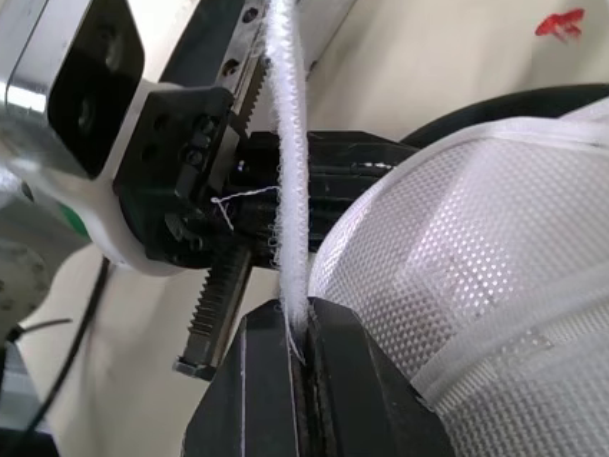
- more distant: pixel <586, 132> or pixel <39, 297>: pixel <39, 297>
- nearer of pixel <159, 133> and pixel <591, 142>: pixel <591, 142>
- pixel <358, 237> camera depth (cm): 11.2
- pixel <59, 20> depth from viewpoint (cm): 11.1
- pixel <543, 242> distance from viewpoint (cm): 9.3
